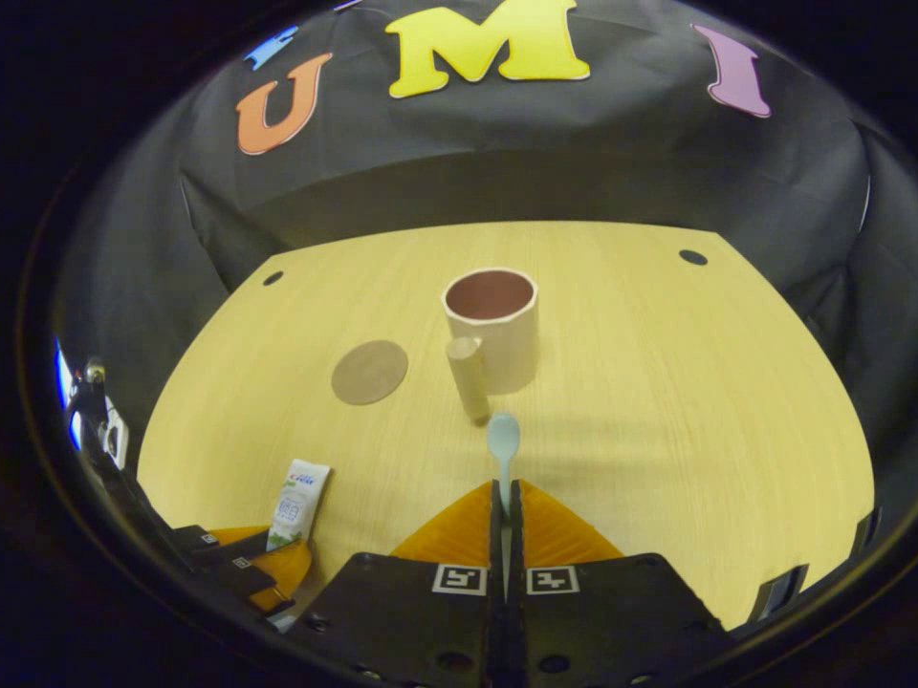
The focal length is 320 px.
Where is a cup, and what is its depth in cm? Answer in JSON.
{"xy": [491, 297], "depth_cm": 27.4}
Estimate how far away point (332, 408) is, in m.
0.29
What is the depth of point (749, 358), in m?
0.28
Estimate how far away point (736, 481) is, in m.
0.20
